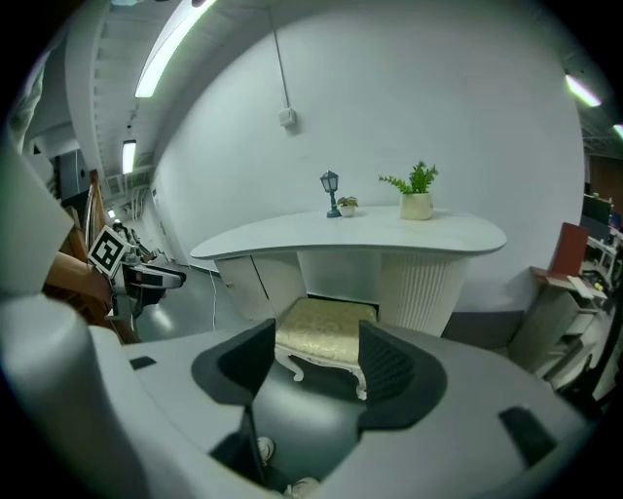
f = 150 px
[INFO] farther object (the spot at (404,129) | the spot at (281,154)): the spot at (281,154)
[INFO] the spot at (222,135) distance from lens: 981 mm
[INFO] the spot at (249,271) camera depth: 570 mm
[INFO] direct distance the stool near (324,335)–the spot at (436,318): 385 mm
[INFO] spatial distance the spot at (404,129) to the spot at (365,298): 1084 mm
